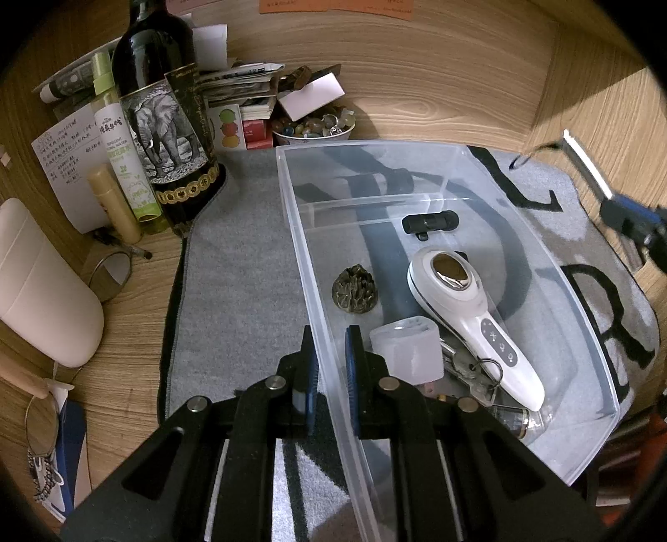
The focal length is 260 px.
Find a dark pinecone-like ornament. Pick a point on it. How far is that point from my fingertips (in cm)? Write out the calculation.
Where the fingertips would meet: pixel (332, 336), depth: about 13.1 cm
Dark pinecone-like ornament: pixel (354, 289), depth: about 16.6 cm
Forward = object depth - fingertip depth = 16.6 - 13.1 = 3.5 cm
Right of the fingertips: about 1.4 cm
Down from the fingertips: about -2.2 cm
Distance = sqrt(forward^2 + right^2 + down^2) = sqrt(3.5^2 + 1.4^2 + (-2.2)^2) = 4.4 cm
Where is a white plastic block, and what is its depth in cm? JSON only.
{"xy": [407, 348], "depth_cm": 12.8}
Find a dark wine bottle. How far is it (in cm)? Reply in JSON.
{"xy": [167, 125], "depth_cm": 13.8}
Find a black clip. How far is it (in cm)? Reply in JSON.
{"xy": [430, 222], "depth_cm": 20.6}
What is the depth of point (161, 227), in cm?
23.7
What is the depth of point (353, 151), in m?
0.18
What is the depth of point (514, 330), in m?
0.17
